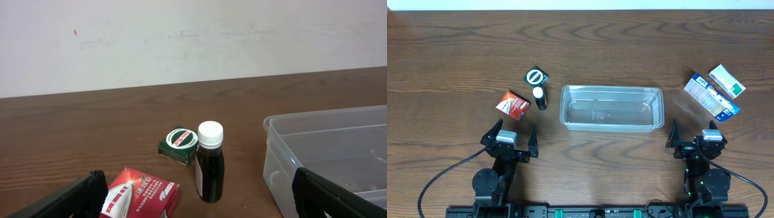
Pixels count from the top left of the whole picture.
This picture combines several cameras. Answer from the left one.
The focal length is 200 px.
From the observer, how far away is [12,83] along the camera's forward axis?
1.781 ft

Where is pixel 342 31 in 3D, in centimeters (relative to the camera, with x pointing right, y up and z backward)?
(46.0, 24.2, -60.6)

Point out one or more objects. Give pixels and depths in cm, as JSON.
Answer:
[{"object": "white cap", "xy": [210, 134], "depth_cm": 22.3}, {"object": "red box", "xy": [140, 195], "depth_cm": 24.2}, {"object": "small green box", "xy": [179, 144], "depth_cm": 33.7}]

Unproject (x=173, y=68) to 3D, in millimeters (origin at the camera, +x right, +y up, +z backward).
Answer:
(-63, 121, -584)

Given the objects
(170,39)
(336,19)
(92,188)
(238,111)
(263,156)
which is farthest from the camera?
(336,19)

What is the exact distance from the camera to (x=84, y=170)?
1.066 feet

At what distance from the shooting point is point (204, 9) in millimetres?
512

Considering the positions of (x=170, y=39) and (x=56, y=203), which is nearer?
(x=56, y=203)

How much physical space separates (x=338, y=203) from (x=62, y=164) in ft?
1.297

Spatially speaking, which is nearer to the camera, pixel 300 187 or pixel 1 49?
pixel 300 187

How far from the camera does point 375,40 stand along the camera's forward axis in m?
0.642

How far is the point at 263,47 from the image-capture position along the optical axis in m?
0.589

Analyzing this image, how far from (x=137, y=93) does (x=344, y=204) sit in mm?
556

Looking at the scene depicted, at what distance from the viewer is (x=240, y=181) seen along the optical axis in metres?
0.299

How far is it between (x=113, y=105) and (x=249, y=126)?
350 millimetres

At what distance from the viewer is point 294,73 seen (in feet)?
2.171

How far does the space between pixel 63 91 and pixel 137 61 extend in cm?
23.9

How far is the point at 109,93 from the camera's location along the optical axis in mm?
576
